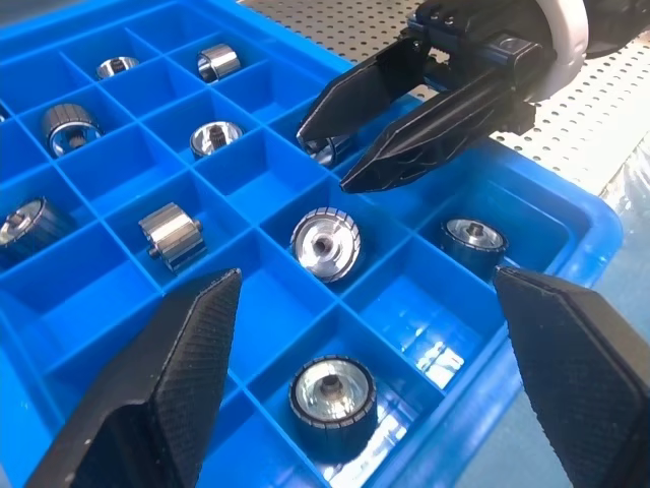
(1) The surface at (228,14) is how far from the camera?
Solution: It's 283 millimeters away.
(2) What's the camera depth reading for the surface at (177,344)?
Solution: That's 66 millimeters.
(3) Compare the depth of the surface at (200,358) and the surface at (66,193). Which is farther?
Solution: Looks like the surface at (66,193).
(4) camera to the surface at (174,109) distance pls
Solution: I'd estimate 248 millimeters.
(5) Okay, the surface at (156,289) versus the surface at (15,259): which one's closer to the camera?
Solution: The surface at (156,289) is the nearer one.
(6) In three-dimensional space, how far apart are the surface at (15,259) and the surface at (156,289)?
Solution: They're about 91 millimeters apart.
